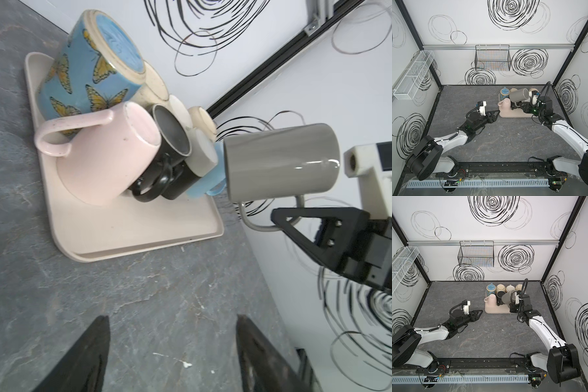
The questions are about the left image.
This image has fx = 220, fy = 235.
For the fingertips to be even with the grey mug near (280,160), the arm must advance 16.2 centimeters.
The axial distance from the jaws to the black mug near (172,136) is 23.4 centimeters.
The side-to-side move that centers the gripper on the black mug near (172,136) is 0.3 centimeters right.
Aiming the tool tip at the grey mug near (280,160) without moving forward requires 11.6 centimeters right and 1.8 centimeters up.
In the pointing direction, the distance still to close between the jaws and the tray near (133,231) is 18.8 centimeters.
